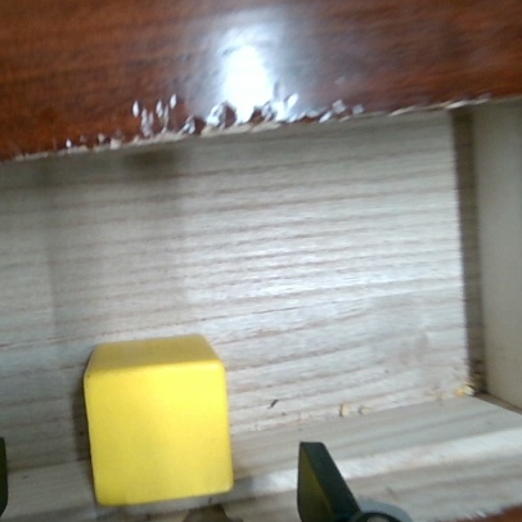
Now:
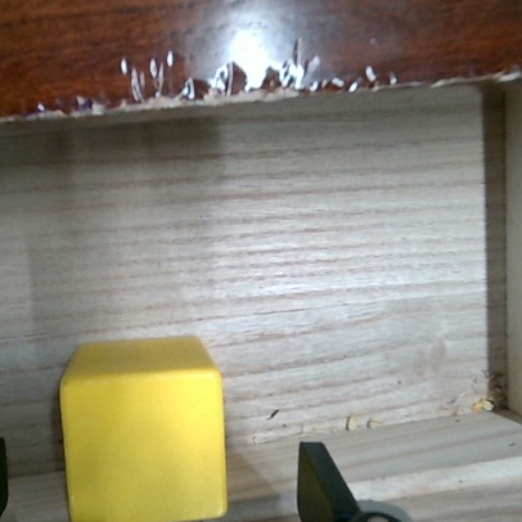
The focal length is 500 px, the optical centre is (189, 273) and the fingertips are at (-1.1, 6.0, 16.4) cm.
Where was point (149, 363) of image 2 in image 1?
[161, 359]
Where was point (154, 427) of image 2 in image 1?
[167, 416]
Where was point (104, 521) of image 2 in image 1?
[126, 496]
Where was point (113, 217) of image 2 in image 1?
[124, 230]
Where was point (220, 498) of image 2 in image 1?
[227, 476]
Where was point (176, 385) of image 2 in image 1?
[185, 378]
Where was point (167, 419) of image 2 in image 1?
[178, 408]
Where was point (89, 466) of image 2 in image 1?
[110, 450]
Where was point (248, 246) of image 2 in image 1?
[245, 252]
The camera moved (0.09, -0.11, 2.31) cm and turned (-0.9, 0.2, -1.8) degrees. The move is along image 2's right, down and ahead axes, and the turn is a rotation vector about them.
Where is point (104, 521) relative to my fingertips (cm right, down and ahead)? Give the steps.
Match in image 1: (126, 496)
Lens distortion: small
Corrected for the turn = (126, 496) rotated by (0.9, -0.2, 1.8) degrees = (118, 485)
Shift in y = 485 - 521 = -36 px
Pixels from centre = 485 - 273 = 212 px
Depth = (focal length · move down - pixels from centre · move ahead) / shift = (500 · (-0.11) - 212 · 2.31) / (-36) = (-55 - 489.72) / (-36) = -544.72 / (-36) = 15.1 cm
Right of the camera = (x - centre x) · depth / focal length = (104 - 189) · 15.1 / 500 = -2.6 cm
Down from the camera = (y - centre y) · depth / focal length = (521 - 273) · 15.1 / 500 = 7.5 cm
From the fingertips = (right, down, depth) - fingertips = (-2.6, 7.5, 15.1) - (-1.1, 6.0, 16.4) = (-1.5, 1.5, -1.3) cm
Is that point where the fingertips would close? maybe
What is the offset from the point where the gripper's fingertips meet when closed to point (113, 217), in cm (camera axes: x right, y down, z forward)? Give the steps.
Match in image 1: (124, 230)
Lens distortion: small, but the shift is too small to rely on once the turn is undone
Estimated depth ≈ 19.5 cm
Right of the camera = (x - centre x) · depth / focal length = (113 - 189) · 19.5 / 500 = -3.0 cm
Down from the camera = (y - centre y) · depth / focal length = (217 - 273) · 19.5 / 500 = -2.2 cm
From the fingertips = (right, down, depth) - fingertips = (-3.0, -2.2, 19.5) - (-1.1, 6.0, 16.4) = (-1.9, -8.2, 3.1) cm
Is that point where the fingertips would close? no
